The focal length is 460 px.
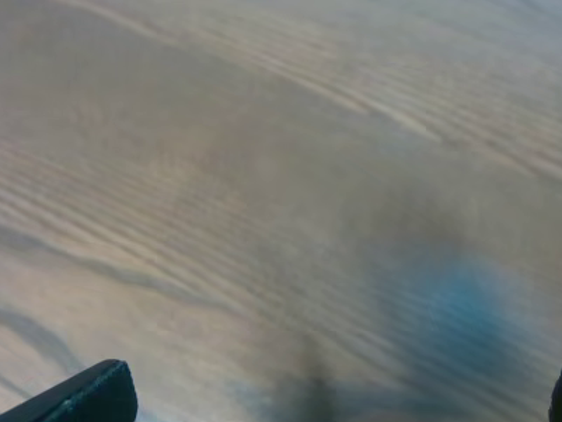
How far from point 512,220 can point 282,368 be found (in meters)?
0.181

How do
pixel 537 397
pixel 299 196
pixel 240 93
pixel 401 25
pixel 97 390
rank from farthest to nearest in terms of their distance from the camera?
pixel 401 25 → pixel 240 93 → pixel 299 196 → pixel 537 397 → pixel 97 390

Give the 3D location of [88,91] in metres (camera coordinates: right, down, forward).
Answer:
(-0.137, -0.086, 0.351)

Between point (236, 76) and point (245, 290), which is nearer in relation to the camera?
point (245, 290)

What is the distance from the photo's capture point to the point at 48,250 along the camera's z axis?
28.0cm

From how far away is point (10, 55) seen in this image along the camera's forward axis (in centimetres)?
37.0

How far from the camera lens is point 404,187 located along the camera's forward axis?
306mm

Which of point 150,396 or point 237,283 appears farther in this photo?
point 237,283

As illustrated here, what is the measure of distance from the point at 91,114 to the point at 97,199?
0.074 m

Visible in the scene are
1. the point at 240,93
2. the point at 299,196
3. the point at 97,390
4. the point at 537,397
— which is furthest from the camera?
the point at 240,93

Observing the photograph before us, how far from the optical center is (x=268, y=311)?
0.258m

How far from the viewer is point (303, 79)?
0.363 metres

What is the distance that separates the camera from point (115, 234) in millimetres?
285

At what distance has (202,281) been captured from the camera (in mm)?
268

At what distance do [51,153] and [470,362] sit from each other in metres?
0.292

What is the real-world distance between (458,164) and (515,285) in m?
0.097

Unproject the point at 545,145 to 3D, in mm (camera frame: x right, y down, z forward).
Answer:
(205, -51, 329)

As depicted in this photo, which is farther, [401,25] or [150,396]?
[401,25]

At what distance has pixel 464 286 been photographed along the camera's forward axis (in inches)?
10.42

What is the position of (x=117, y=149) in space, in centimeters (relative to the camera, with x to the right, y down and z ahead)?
(-10.8, -4.1, 32.1)

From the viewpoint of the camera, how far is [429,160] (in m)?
0.319

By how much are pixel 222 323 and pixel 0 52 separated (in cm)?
27.8

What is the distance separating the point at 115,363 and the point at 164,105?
10.84 inches
